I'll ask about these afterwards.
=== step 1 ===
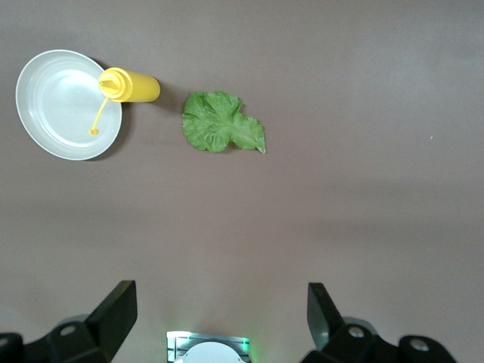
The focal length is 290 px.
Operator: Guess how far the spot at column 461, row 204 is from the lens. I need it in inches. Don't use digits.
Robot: Twenty-three inches
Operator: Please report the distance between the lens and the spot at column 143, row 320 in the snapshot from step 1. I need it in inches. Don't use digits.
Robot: Twenty-seven inches
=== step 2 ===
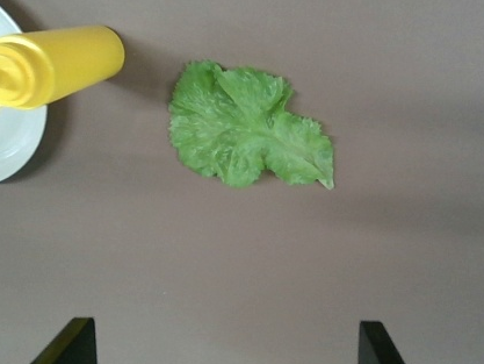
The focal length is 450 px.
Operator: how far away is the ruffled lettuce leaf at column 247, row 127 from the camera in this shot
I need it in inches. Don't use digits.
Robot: Sixteen inches
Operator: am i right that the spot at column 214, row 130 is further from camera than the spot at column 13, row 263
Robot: Nope
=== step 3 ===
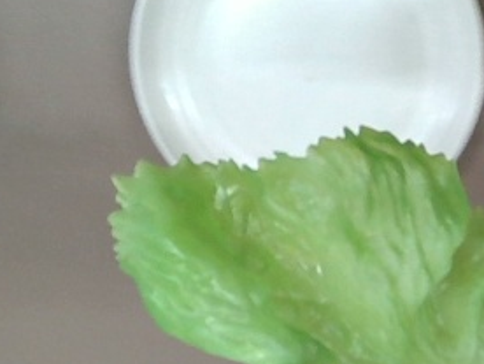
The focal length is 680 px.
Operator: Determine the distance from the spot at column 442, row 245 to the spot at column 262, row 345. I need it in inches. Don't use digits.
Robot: Two inches
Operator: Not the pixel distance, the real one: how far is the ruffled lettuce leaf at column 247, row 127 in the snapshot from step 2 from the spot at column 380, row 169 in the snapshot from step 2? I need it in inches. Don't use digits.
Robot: Five inches
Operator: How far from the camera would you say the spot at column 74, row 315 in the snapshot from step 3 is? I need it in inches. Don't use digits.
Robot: Nineteen inches
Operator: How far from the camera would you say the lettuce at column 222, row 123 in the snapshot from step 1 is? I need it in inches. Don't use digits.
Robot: Twenty-two inches
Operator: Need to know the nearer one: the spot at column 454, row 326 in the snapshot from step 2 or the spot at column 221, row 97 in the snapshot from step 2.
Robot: The spot at column 221, row 97 in the snapshot from step 2
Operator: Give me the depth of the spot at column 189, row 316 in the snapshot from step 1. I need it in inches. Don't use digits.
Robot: Twenty-seven inches
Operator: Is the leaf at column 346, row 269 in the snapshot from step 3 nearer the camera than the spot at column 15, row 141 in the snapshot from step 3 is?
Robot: Yep
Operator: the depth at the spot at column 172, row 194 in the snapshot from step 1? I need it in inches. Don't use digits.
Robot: Twenty-four inches
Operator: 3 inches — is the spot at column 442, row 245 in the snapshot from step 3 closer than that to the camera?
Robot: Nope
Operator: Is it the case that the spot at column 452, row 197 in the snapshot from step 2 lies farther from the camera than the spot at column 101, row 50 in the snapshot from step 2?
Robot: Yep
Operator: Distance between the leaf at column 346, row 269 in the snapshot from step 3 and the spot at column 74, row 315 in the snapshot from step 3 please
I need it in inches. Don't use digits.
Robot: Fifteen inches
